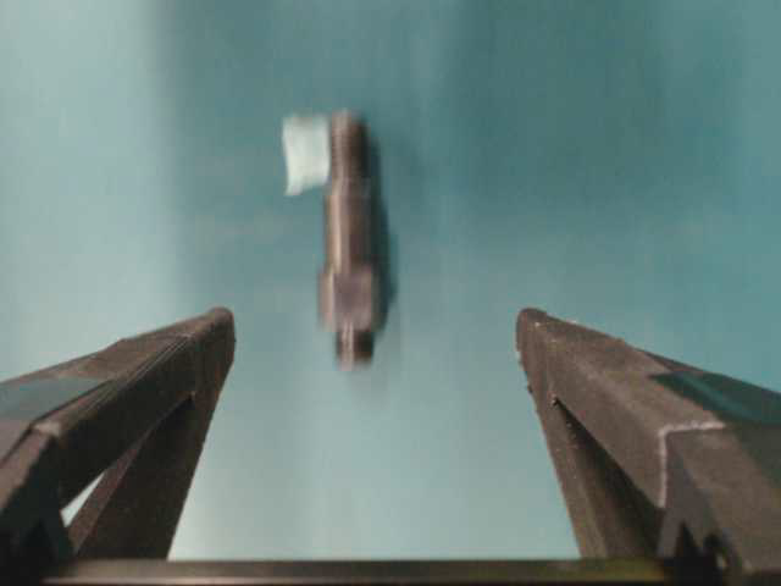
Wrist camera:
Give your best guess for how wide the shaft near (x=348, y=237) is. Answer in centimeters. ~1.2 cm.
